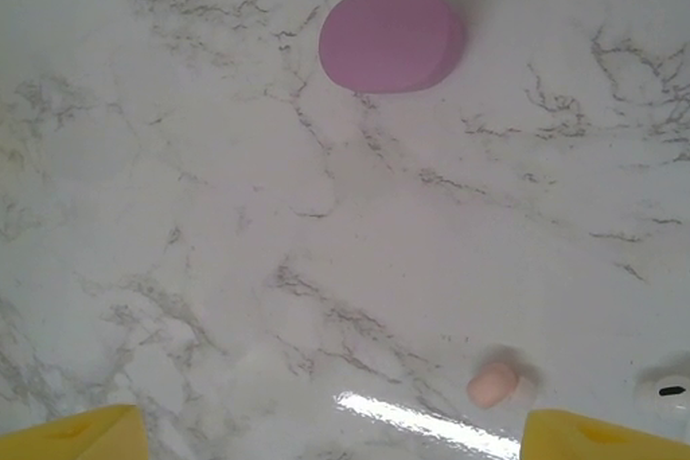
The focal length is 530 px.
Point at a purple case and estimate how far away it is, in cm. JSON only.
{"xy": [392, 38], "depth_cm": 21.1}
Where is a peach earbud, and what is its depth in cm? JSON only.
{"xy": [492, 382], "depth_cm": 21.5}
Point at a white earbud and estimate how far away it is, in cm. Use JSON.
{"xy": [674, 397], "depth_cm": 18.0}
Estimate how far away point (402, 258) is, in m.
0.245
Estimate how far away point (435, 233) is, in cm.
23.5
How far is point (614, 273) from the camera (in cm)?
19.8
